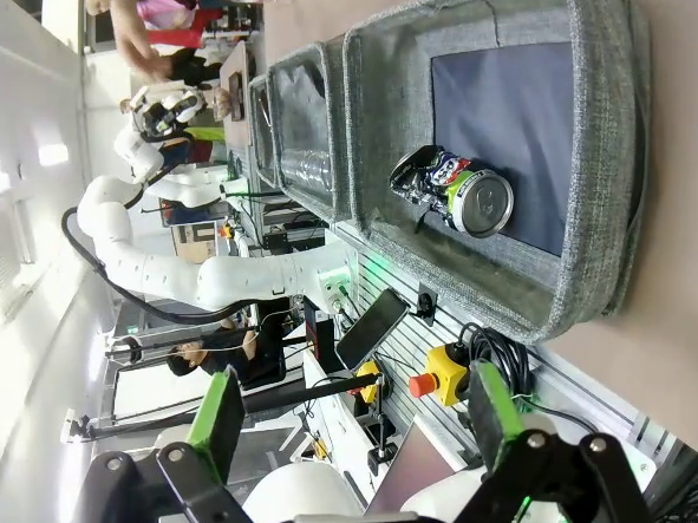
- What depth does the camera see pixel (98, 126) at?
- 486.0 cm
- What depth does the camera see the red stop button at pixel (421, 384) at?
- 68.9 cm
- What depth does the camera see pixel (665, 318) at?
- 22.6 cm
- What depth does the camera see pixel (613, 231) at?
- 21.0 cm
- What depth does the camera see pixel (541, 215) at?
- 31.8 cm
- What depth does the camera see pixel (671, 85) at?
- 19.1 cm
